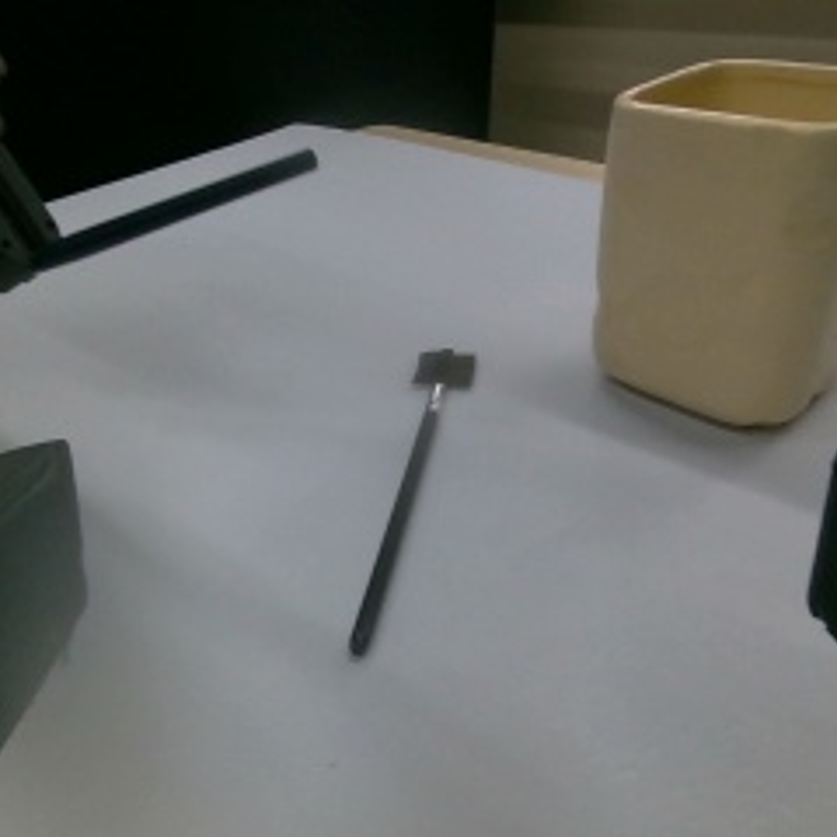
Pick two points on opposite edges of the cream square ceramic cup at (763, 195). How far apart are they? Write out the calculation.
Real size ≈ 13.7 cm
Edge pixels: (745, 424), (775, 63)
Apparent size = √((775 - 745)² + (424 - 63)²) = 362 px
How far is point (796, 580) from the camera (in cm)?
21.8
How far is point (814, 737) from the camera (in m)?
0.179
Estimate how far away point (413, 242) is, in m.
0.450
